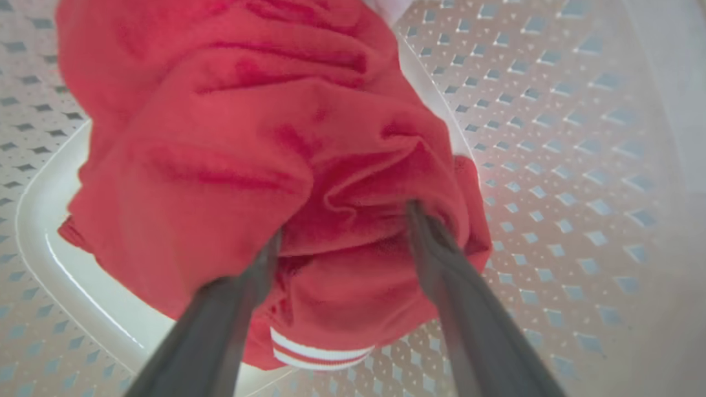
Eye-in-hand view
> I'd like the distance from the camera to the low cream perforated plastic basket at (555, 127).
around 0.143 m
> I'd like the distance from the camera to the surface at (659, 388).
around 0.100 m
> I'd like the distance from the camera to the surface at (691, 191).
around 0.100 m
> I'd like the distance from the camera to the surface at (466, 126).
around 0.198 m
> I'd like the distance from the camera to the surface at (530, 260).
around 0.161 m
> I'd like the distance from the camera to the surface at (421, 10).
around 0.168 m
